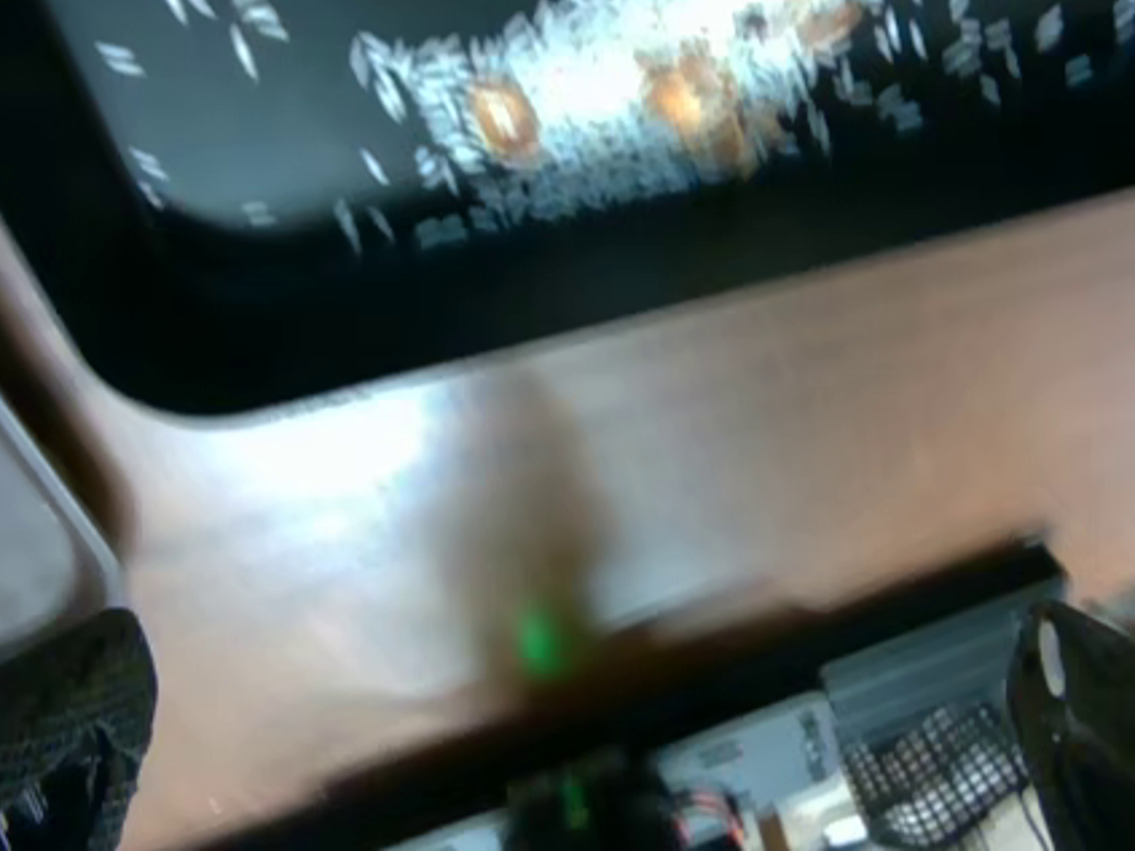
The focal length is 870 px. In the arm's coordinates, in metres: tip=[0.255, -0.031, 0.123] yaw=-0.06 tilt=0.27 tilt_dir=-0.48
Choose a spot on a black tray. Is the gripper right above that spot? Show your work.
Black tray: pixel (253, 296)
Spot straight below the gripper: (425, 226)
Offset right in the picture ≈ -0.041 m
Offset up in the picture ≈ -0.013 m
Picture right, in the arm's axes = (cos(yaw), sin(yaw)) = (cos(-0.06), sin(-0.06)) = (0.998, -0.060)
Picture up, in the arm's axes = (-sin(yaw), cos(yaw)) = (0.060, 0.998)
Move = offset right × picture right + offset up × picture up = -0.041 × (0.998, -0.060) + (-0.013) × (0.060, 0.998) = (-0.042, -0.011) m
New position = tip + move = (0.255, -0.031) + (-0.042, -0.011) = (0.213, -0.042) m
Length of the move = √((-0.042)² + (-0.011)²) = 0.043 m
Lined up (within 0.02 m)? 0.043 ≥ 0.02, so no
